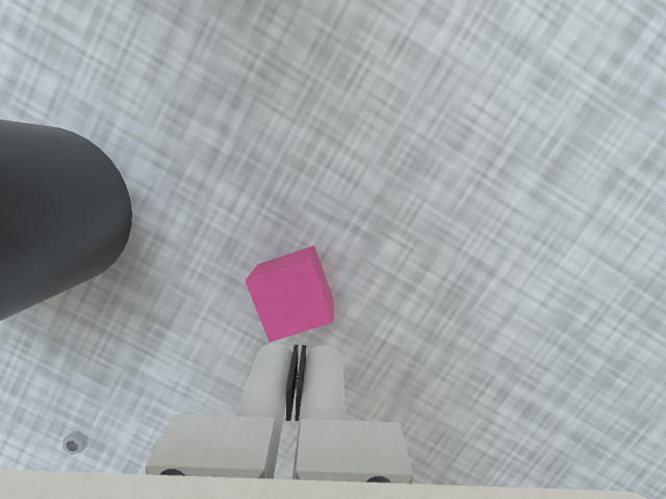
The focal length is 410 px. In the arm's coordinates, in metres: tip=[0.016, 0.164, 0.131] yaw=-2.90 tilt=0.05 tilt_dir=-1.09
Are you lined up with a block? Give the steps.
Block: at (291, 294)
Spot straight below the gripper: (308, 309)
Offset right in the image ≈ -0.007 m
Offset up in the image ≈ 0.006 m
Image right, in the arm's axes = (cos(yaw), sin(yaw)) = (cos(-2.90), sin(-2.90)) = (-0.971, -0.239)
Image up, in the arm's axes = (-sin(yaw), cos(yaw)) = (0.239, -0.971)
Move = offset right · image right + offset up · image up = -0.007 · (-0.971, -0.239) + 0.006 · (0.239, -0.971) = (0.008, -0.004) m
Goal = tip + move = (0.016, 0.164) + (0.008, -0.004) = (0.024, 0.160) m
Length of the move = √(0.008² + (-0.004)²) = 0.009 m
Lined up (within 0.02 m)? 0.009 < 0.02, so yes
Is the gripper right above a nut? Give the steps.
Nut: at (72, 445)
Spot straight below the gripper: (308, 309)
Offset right in the image ≈ -0.122 m
Offset up in the image ≈ -0.091 m
Image right, in the arm's axes = (cos(yaw), sin(yaw)) = (cos(-2.90), sin(-2.90)) = (-0.971, -0.239)
Image up, in the arm's axes = (-sin(yaw), cos(yaw)) = (0.239, -0.971)
Move = offset right · image right + offset up · image up = -0.122 · (-0.971, -0.239) + (-0.091) · (0.239, -0.971) = (0.097, 0.118) m
Goal = tip + move = (0.016, 0.164) + (0.097, 0.118) = (0.113, 0.282) m
Length of the move = √(0.097² + 0.118²) = 0.153 m
Lined up (within 0.02 m)? 0.153 ≥ 0.02, so no
